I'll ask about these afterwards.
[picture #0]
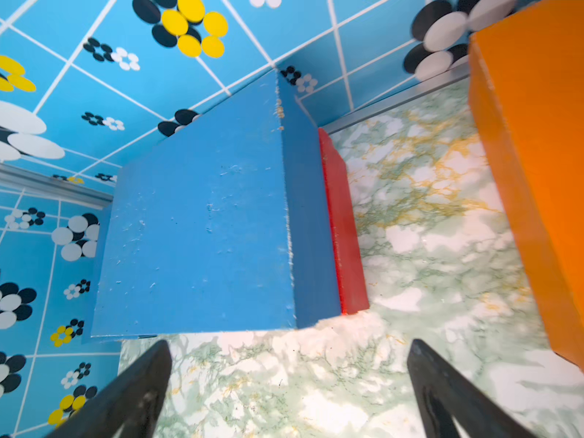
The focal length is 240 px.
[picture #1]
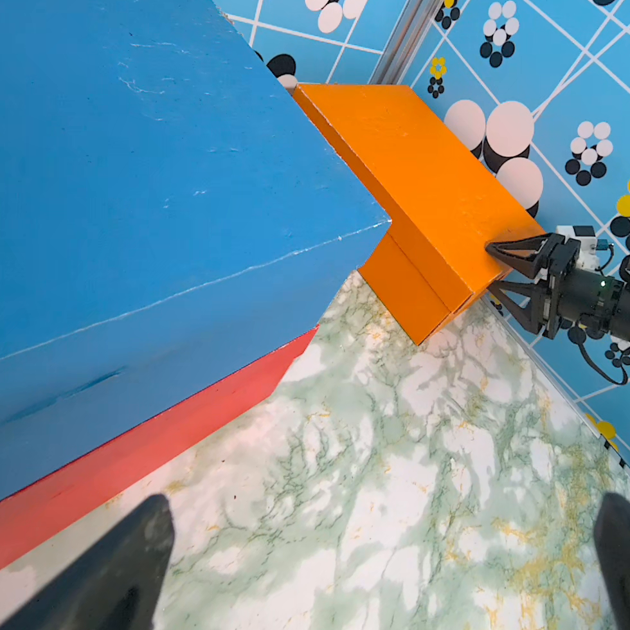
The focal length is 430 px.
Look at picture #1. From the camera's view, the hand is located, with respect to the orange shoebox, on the left.
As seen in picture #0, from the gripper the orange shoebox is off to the right.
